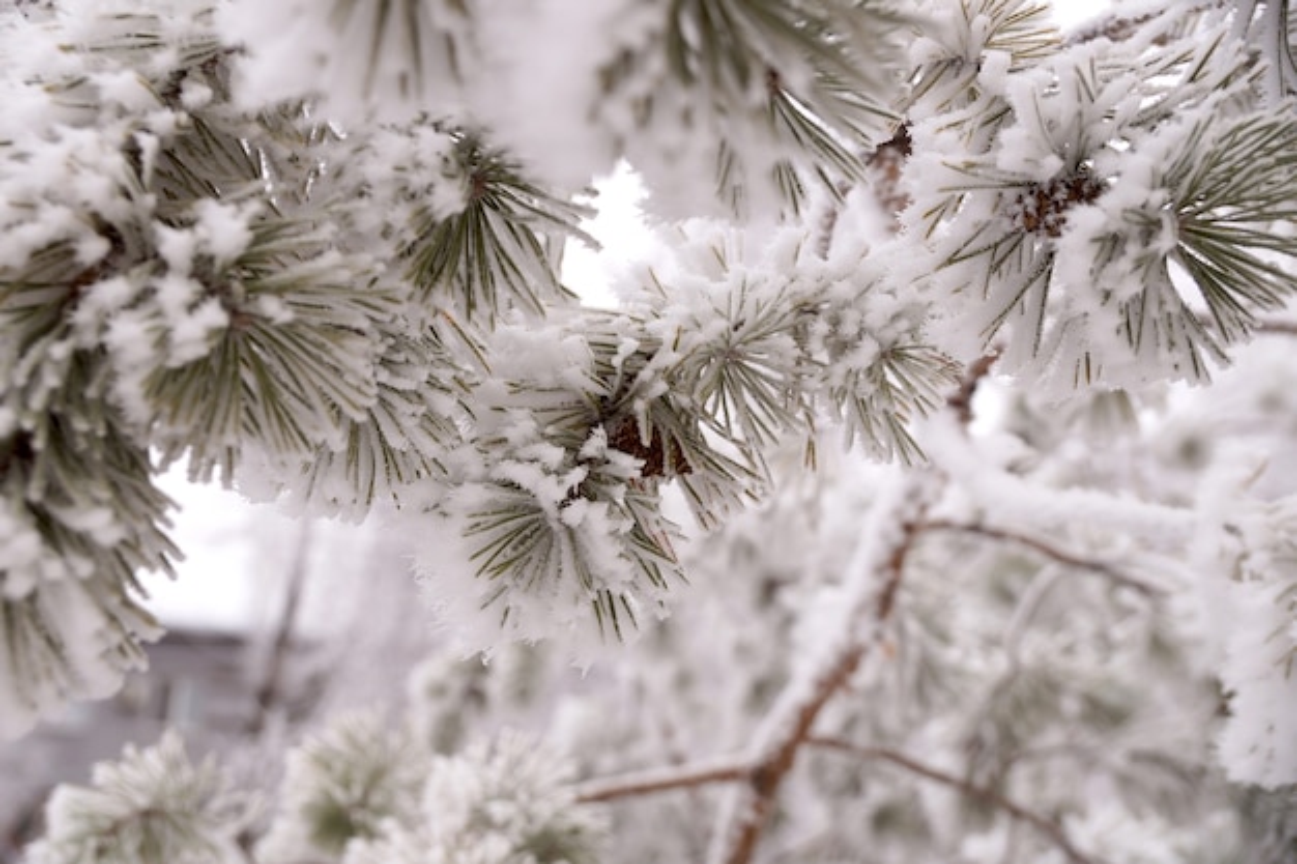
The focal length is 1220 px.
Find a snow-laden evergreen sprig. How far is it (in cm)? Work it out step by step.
Position in the image: (562, 490)
Opposite edges: (562, 626), (574, 320)
Span in the image = √((574 − 562)² + (626 − 320)²) = 306 px
True span ≈ 9.6 cm
Distance from the camera = focal length × true span ÷ span in the image = 1220 × 9.6 ÷ 306 = 38.3 cm
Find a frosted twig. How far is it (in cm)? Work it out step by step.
Position in the image: (1051, 554)
Opposite edges: (929, 523), (1165, 591)
Span in the image = √((1165 − 929)² + (591 − 523)²) = 246 px
True span ≈ 16.1 cm
Distance from the camera = focal length × true span ÷ span in the image = 1220 × 16.1 ÷ 246 = 79.8 cm
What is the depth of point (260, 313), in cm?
32.5
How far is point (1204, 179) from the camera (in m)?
0.344
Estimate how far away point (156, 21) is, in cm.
34.5
